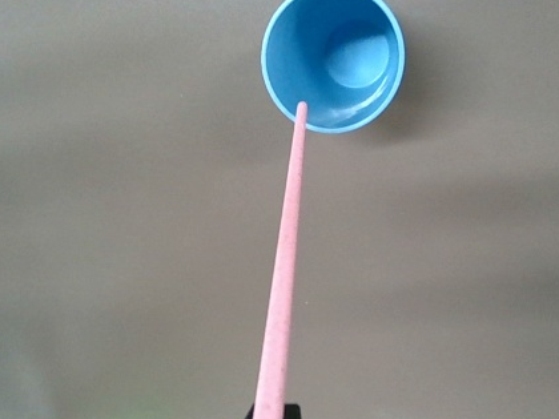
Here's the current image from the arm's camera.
If I'm looking through this camera, how far away is the blue cup located at x=333, y=57 (m)?
Answer: 0.382 m
Determine whether the chopstick located at x=281, y=313 is positioned farther from the camera than point x=144, y=72. (Y/N)
Answer: N
How far is point x=534, y=381 from where the picture was taken (m)?
Answer: 0.420 m
How far does the blue cup located at x=333, y=57 sit from the chopstick located at x=281, y=313 (m)?
Answer: 0.262 m
Quick one: depth of point x=481, y=301 (m)?
Answer: 0.411 m
